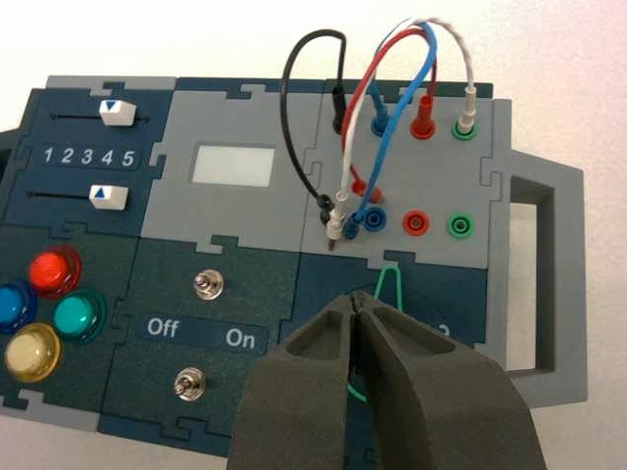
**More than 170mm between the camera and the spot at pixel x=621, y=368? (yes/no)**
Yes

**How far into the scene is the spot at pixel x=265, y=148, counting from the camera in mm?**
254

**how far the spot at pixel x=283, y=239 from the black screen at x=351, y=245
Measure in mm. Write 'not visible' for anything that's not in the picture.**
not visible

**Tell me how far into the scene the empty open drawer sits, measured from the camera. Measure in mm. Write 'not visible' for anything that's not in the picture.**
not visible

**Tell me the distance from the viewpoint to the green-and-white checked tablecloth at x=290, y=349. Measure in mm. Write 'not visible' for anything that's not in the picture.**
not visible

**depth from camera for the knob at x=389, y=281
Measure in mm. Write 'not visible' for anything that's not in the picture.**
219

